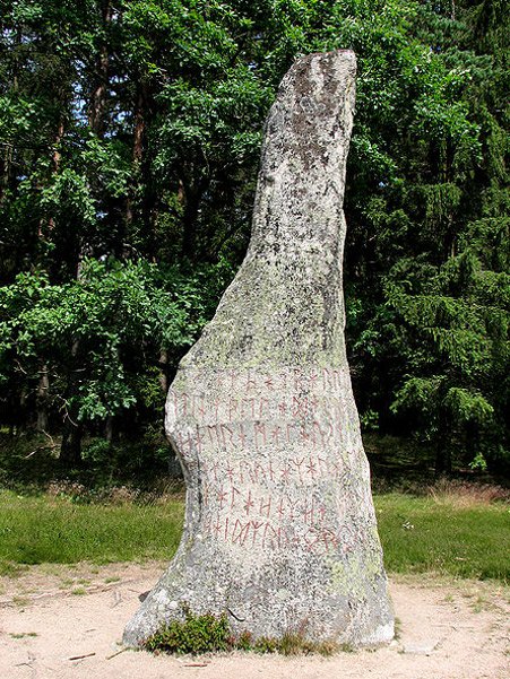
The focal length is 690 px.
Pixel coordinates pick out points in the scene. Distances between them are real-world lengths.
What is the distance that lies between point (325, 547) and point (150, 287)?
833 cm

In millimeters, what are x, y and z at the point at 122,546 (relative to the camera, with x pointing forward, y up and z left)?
(9547, -2865, 1832)

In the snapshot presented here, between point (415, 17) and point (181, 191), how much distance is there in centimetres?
797

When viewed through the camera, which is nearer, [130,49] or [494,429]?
[130,49]

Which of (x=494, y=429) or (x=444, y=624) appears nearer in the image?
(x=444, y=624)

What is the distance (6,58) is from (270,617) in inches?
639

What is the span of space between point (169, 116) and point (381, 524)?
8618 millimetres

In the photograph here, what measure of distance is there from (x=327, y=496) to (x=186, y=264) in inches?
384

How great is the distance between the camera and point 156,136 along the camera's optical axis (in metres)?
14.2

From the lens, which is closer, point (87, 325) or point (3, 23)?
point (87, 325)

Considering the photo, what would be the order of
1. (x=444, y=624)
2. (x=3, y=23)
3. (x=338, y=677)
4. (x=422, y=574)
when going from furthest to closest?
1. (x=3, y=23)
2. (x=422, y=574)
3. (x=444, y=624)
4. (x=338, y=677)

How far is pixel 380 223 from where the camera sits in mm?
18188

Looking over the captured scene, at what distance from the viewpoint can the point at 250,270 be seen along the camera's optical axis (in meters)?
6.29

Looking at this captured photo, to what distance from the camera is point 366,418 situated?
17.6m

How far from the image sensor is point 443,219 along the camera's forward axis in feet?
60.2

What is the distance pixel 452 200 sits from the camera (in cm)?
1762

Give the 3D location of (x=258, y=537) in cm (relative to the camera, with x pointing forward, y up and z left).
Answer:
(569, -163, -3)

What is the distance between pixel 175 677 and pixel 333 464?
2.05 m

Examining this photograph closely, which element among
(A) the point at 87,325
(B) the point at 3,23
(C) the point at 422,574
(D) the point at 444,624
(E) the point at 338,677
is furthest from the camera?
(B) the point at 3,23

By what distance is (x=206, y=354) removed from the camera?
6.15 metres

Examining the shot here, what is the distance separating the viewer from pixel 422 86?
13906mm

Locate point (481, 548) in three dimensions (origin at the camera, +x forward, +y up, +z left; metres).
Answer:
(9.63, -2.92, -3.16)

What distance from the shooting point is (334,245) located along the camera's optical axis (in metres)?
6.32
